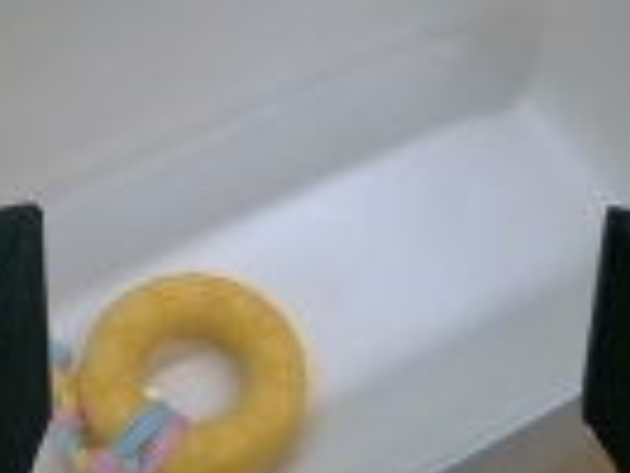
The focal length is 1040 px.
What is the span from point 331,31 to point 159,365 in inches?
5.52

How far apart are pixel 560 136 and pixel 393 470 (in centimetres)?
14.8

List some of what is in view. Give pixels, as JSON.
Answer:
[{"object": "yellow ring toy", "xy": [198, 379]}]

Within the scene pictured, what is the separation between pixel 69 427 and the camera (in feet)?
1.016

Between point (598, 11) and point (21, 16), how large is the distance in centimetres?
19.7

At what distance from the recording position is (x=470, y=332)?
0.352 metres

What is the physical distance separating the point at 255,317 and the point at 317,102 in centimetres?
10.3

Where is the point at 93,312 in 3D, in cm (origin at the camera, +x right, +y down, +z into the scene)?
(-7.3, 2.5, 33.2)

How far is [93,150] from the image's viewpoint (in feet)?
1.134

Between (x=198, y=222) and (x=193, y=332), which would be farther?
(x=198, y=222)

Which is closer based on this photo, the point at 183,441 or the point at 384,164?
the point at 183,441

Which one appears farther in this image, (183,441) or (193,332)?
(193,332)

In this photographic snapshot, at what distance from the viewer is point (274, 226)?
360 mm

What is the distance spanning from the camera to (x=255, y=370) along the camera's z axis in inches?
12.44

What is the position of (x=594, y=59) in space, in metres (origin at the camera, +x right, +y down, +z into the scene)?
(0.097, -0.062, 0.375)

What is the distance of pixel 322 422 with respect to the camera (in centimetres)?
32.7

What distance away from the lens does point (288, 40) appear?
1.217 ft

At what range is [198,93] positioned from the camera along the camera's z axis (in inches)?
14.16
